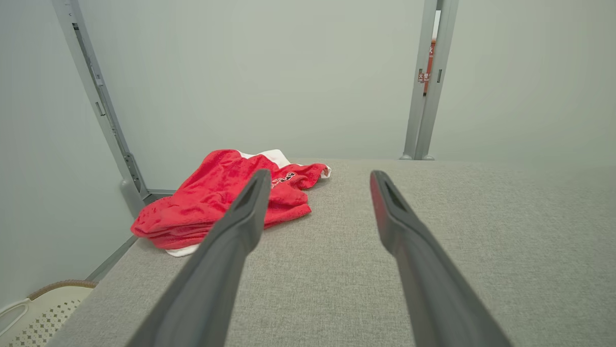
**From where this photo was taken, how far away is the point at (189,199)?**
approximately 359 mm

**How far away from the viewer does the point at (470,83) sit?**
approximately 660 mm

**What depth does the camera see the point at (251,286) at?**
approximately 257 mm

